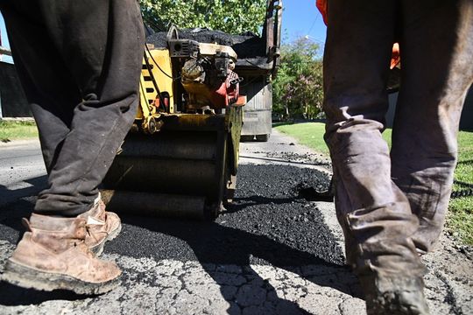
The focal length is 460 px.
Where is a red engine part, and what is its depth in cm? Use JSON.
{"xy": [227, 91], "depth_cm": 249.8}
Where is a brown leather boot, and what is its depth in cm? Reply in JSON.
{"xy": [100, 227], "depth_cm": 154.8}
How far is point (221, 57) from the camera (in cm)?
223.9
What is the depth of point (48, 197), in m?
1.32
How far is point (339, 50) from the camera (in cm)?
131.6
